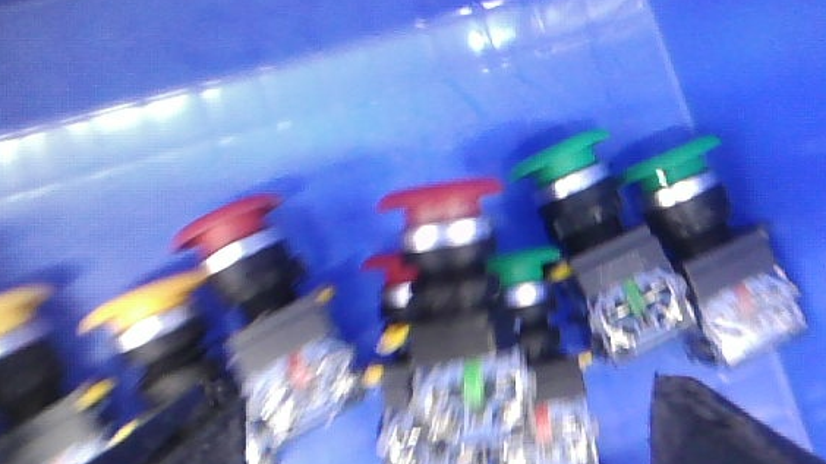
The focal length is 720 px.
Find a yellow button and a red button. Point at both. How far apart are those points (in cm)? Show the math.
Yellow button: at (6, 311), depth ≈ 22.2 cm
Red button: at (230, 223), depth ≈ 23.3 cm
Difference across the image ≈ 7.0 cm
Depth difference = 23.3 − 22.2 = 1.1 cm
Distance = √(difference across the image² + depth difference²) = √(7.0² + 1.1²) = 7.1 cm
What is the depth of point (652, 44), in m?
0.291
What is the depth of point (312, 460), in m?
0.257
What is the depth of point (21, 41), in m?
0.260
